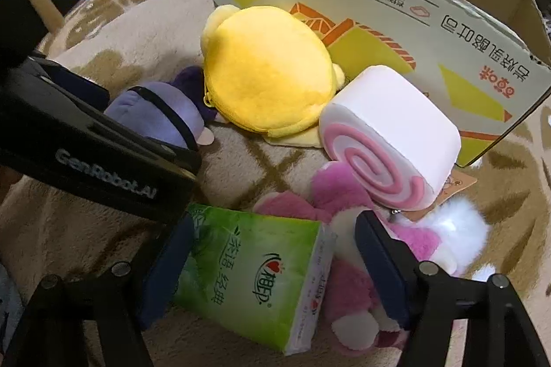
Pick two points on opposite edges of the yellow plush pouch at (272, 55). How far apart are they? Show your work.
Actual size ≈ 7.8 cm
Edges: (227, 121), (298, 19)
Size in pixels = sqrt((298 - 227)^2 + (121 - 19)^2) = 124 px
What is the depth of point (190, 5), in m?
0.27
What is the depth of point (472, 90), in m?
0.12
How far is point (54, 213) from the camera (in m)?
0.14
